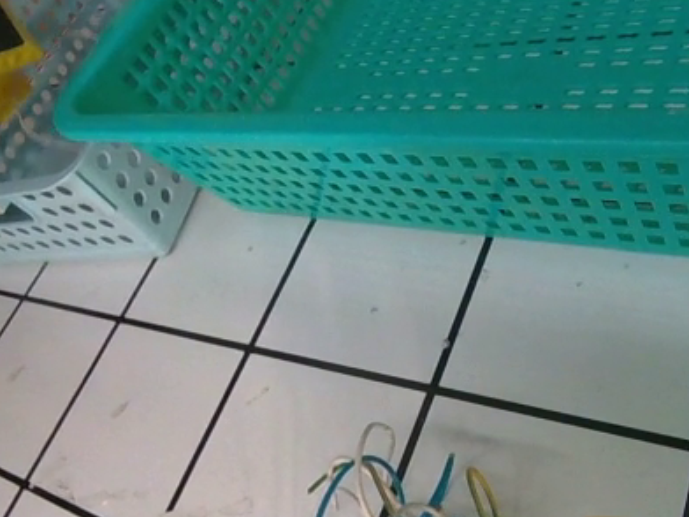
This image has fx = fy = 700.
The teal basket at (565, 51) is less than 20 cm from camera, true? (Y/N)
N
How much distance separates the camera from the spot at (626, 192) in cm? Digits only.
22.4
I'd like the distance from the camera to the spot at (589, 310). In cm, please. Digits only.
26.9
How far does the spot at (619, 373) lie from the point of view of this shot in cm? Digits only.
24.9
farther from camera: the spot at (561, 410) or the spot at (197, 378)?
spot at (197, 378)
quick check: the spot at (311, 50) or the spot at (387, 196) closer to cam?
spot at (387, 196)
